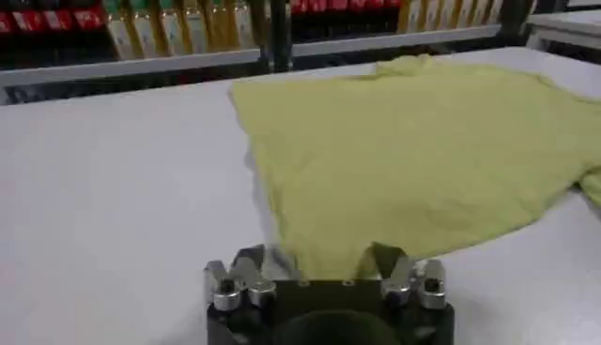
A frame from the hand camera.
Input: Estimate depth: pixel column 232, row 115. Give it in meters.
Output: 0.438m
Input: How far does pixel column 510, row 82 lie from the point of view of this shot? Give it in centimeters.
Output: 51.4cm
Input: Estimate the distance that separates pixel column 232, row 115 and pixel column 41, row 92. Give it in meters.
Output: 1.053m
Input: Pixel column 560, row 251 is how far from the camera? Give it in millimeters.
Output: 228mm
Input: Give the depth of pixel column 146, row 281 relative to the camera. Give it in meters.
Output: 0.212m
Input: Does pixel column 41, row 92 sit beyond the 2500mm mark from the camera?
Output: no
